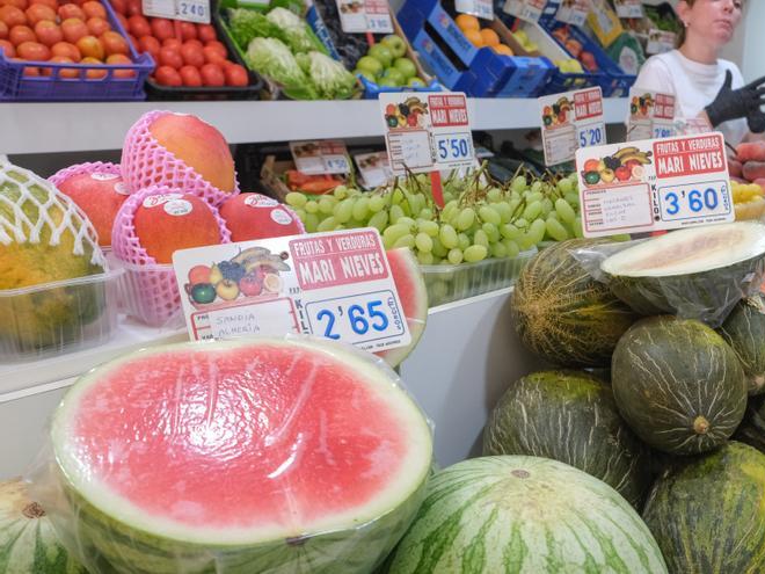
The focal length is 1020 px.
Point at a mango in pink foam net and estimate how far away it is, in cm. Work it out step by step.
Pixel: (179, 157)
Opposite edges: (124, 138), (237, 176)
Size in the image = √((237 - 124)² + (176 - 138)²) = 119 px
Physical size ≈ 11.7 cm
Distance from the camera = focal length · physical size / size in the image = 1020 · 11.7 / 119 = 100.3 cm
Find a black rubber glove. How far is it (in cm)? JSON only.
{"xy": [741, 100], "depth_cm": 257.0}
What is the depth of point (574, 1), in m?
3.15
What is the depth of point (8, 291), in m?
0.80
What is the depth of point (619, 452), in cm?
98.0
